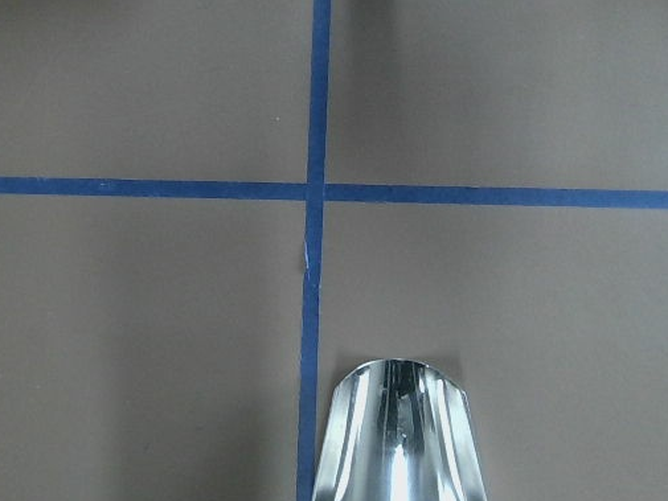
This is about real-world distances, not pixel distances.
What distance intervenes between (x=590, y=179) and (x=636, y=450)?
0.512ft

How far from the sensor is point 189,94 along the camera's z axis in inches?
14.13

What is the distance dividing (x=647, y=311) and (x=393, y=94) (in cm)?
19.0

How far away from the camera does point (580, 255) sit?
0.350m

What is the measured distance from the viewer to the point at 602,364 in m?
0.348

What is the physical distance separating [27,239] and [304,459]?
208mm

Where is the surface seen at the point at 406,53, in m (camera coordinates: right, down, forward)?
(0.042, -0.113, 0.357)

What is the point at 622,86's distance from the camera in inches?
13.88

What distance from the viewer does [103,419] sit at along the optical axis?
354 millimetres

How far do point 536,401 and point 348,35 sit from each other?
236 mm

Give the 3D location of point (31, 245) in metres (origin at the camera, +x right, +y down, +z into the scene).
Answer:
(-0.179, -0.003, 0.358)

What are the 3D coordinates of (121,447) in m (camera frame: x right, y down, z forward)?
(-0.125, 0.116, 0.353)

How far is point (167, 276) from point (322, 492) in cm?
15.0

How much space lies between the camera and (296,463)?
1.150 feet

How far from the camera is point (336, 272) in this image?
1.159 feet

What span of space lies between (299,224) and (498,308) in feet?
0.406

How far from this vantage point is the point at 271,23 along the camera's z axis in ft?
1.178

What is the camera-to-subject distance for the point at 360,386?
13.46 inches
